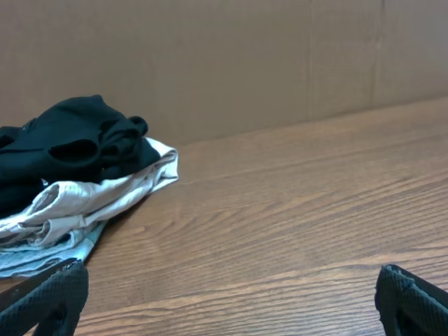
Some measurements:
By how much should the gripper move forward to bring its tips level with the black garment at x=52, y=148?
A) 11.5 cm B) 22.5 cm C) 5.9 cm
B)
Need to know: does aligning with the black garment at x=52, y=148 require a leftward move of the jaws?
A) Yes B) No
A)
